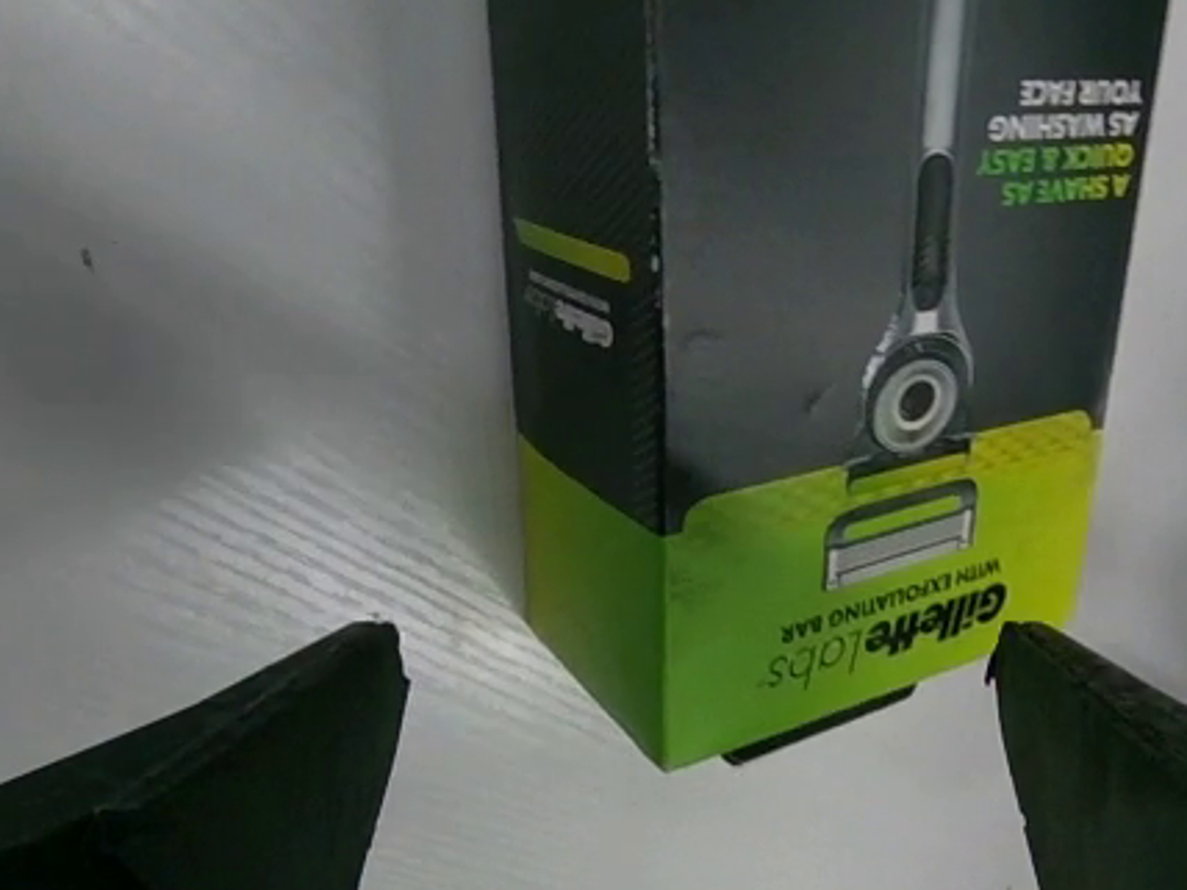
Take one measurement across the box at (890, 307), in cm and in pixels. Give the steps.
True size: about 10.6 cm
Opposite edges: (508, 307), (1119, 307)
Apparent size = 1119 - 508 = 611 px
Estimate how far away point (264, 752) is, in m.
0.108
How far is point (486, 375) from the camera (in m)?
0.190
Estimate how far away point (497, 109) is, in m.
0.173
